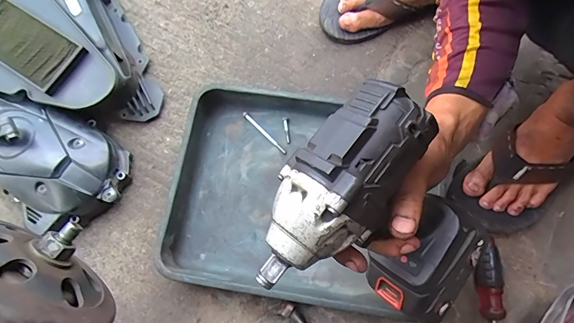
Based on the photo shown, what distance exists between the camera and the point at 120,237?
0.50 meters

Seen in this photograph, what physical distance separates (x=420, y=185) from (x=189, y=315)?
377mm

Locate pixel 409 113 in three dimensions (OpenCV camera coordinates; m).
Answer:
(0.074, -0.029, 0.210)

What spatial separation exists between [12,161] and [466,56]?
1.843 feet

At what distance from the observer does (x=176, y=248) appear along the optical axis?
48.4cm

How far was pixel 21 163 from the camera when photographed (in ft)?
1.55

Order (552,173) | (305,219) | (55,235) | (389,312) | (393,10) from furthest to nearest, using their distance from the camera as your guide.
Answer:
(393,10) → (552,173) → (389,312) → (55,235) → (305,219)

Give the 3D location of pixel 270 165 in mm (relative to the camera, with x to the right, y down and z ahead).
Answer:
(-23, 6, 515)

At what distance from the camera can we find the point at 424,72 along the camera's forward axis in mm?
550

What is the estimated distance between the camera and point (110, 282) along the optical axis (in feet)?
1.61

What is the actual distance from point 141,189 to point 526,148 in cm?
53.8

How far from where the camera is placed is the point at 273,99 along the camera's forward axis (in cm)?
52.2

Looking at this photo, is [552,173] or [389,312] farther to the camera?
[552,173]

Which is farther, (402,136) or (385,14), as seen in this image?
(385,14)

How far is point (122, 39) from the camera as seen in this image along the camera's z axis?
1.871 feet

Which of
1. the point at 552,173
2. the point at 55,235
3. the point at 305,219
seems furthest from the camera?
the point at 552,173

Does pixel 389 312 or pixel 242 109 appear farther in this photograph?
pixel 242 109

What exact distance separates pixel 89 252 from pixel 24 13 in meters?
0.35

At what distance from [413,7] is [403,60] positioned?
0.256ft

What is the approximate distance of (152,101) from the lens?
21.38 inches

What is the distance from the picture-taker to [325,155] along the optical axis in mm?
207

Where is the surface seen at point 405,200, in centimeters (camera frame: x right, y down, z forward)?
(8.1, 2.6, 23.8)

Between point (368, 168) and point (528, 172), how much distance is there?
368 millimetres
